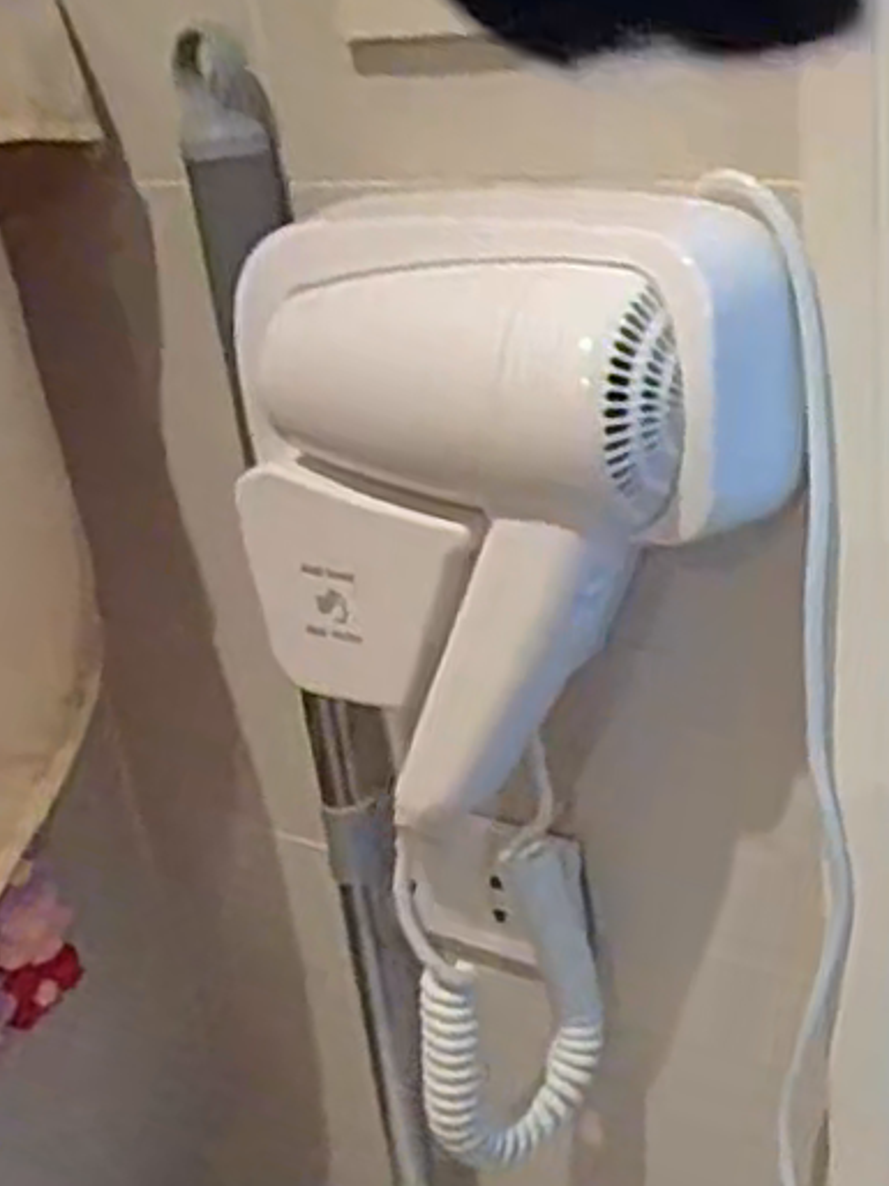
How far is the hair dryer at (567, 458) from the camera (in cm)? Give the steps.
Edges: (448, 191), (448, 824)
Actual span: about 20.4 cm
Span in pixels = 824 - 191 = 633 px
Focal length: about 1440 px
Depth = focal length * actual span / span in pixels = 1440 * 20.4 / 633 = 46.4 cm
